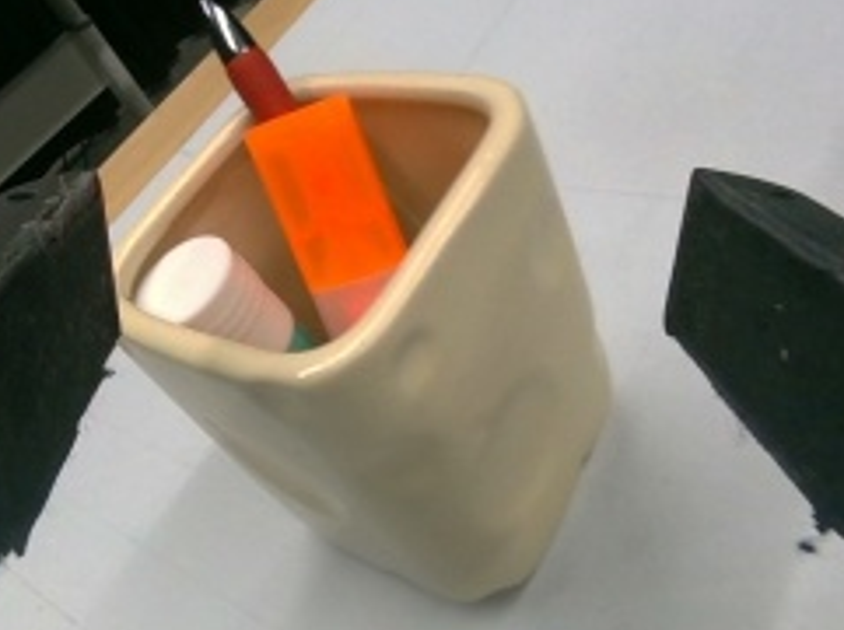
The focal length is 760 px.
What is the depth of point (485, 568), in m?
0.173
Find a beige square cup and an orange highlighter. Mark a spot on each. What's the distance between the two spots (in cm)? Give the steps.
Beige square cup: pixel (418, 428), depth: about 13.6 cm
Orange highlighter: pixel (306, 138), depth: about 16.4 cm
Gap in the image plane: about 6.1 cm
Depth gap = 16.4 - 13.6 = 2.8 cm
Straight-line distance = sqrt(gap in the image plane^2 + depth gap^2) = sqrt(6.1^2 + 2.8^2) = 6.7 cm
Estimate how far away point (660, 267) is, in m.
0.242
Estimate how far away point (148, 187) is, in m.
0.411
